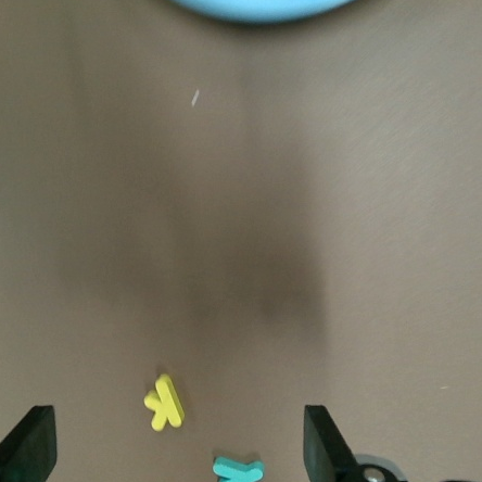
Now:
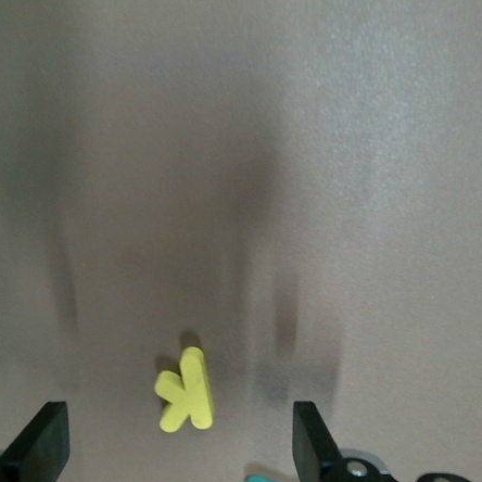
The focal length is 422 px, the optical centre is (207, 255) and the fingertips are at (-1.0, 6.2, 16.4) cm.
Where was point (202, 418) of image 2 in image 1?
[175, 420]
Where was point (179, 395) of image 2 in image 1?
[158, 406]
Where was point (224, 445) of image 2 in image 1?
[193, 437]
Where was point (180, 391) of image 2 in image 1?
[158, 403]
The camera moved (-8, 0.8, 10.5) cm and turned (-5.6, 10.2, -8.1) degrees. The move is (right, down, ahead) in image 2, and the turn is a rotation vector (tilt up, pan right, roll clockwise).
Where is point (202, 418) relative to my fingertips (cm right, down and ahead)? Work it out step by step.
Match in image 1: (175, 420)
Lens distortion: small
Corrected for the turn = (175, 420) rotated by (5.6, -10.2, 8.1) degrees = (80, 367)
Disparity in x = 80 - 202 = -122 px
Pixels from centre = 80 - 207 = -127 px
Depth = (focal length * move right - pixels from centre * move ahead) / disparity = (422 * (-8) - (-127) * 10.5) / (-122) = (-3376 - (-1333.5)) / (-122) = -2042.5 / (-122) = 16.7 cm
Right of the camera = (x - centre x) * depth / focal length = (202 - 207) * 16.7 / 422 = -0.2 cm
Down from the camera = (y - centre y) * depth / focal length = (418 - 255) * 16.7 / 422 = 6.5 cm
From the fingertips = (right, down, depth) - fingertips = (-0.2, 6.5, 16.7) - (-1.0, 6.2, 16.4) = (0.8, 0.3, 0.3) cm
If I closed now, would that point be between the fingertips? yes
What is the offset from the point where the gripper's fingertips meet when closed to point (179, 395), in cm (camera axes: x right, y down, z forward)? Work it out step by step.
Match in image 1: (158, 406)
Lens distortion: small
Corrected for the turn = (158, 406) rotated by (5.6, -10.2, 8.1) degrees = (64, 352)
Disparity in x = 64 - 179 = -115 px
Pixels from centre = 64 - 207 = -143 px
Depth = (focal length * move right - pixels from centre * move ahead) / disparity = (422 * (-8) - (-143) * 10.5) / (-115) = (-3376 - (-1501.5)) / (-115) = -1874.5 / (-115) = 16.3 cm
Right of the camera = (x - centre x) * depth / focal length = (179 - 207) * 16.3 / 422 = -1.1 cm
Down from the camera = (y - centre y) * depth / focal length = (395 - 255) * 16.3 / 422 = 5.4 cm
From the fingertips = (right, down, depth) - fingertips = (-1.1, 5.4, 16.3) - (-1.0, 6.2, 16.4) = (-0.1, -0.8, -0.1) cm
If I closed now, would that point be between the fingertips? yes
